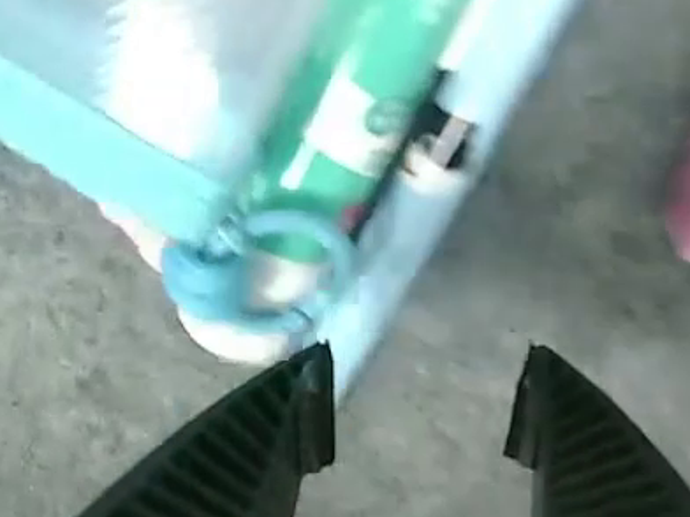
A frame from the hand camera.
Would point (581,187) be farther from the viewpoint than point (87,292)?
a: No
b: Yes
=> a
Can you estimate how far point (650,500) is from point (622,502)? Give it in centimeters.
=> 0.3 centimeters
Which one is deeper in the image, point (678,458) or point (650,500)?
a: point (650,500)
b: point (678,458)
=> b
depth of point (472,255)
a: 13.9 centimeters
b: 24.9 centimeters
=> a
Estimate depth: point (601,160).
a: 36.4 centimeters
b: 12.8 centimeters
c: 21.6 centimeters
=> b
